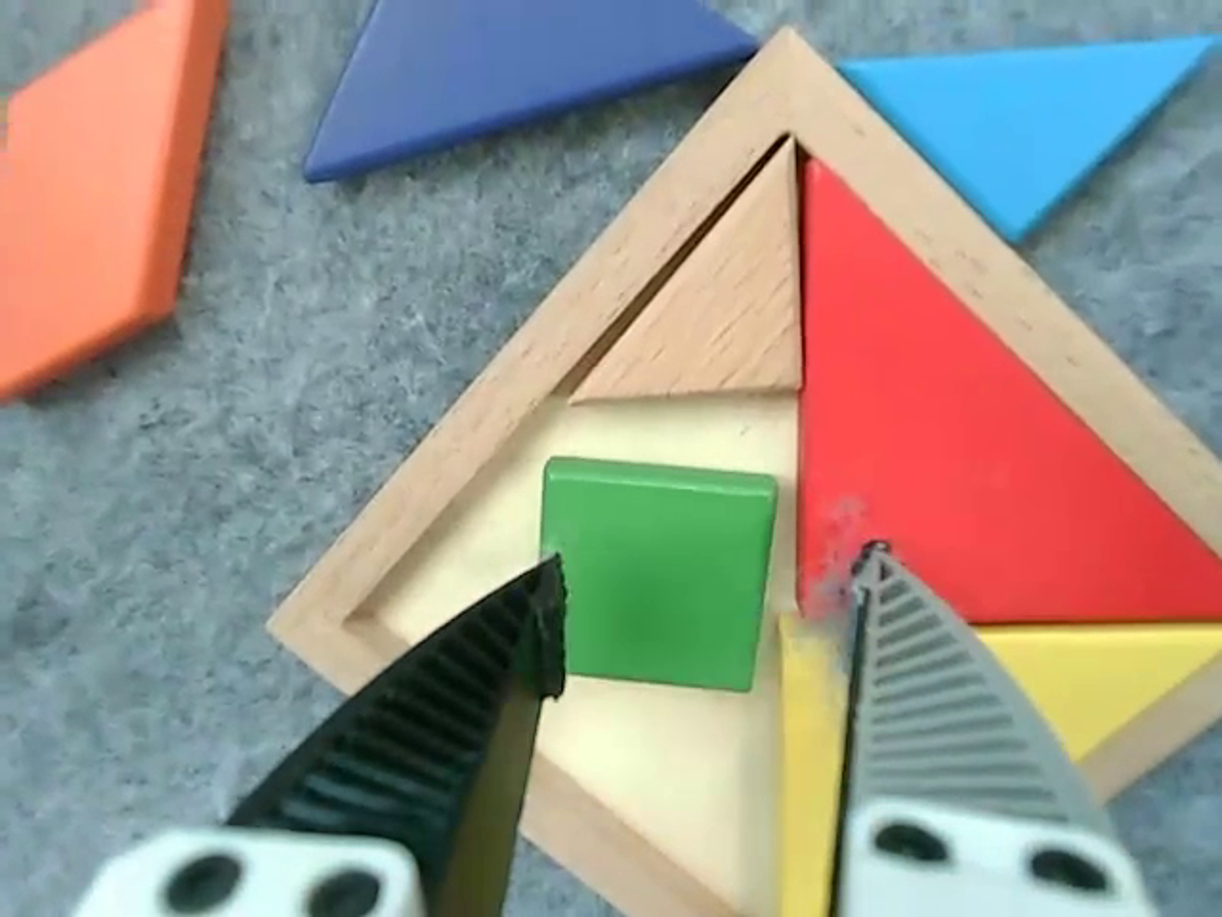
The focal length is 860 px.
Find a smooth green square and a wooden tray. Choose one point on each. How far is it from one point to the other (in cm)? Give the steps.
Smooth green square: pixel (659, 554), depth ≈ 13.1 cm
Wooden tray: pixel (461, 501), depth ≈ 13.6 cm
Gap in the image plane ≈ 3.2 cm
Depth gap = 13.6 - 13.1 = 0.5 cm
Total distance = sqrt(gap in the image plane^2 + depth gap^2) = sqrt(3.2^2 + 0.5^2) = 3.2 cm
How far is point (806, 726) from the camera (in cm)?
13.9
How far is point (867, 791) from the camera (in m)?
0.081
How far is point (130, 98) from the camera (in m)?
0.120
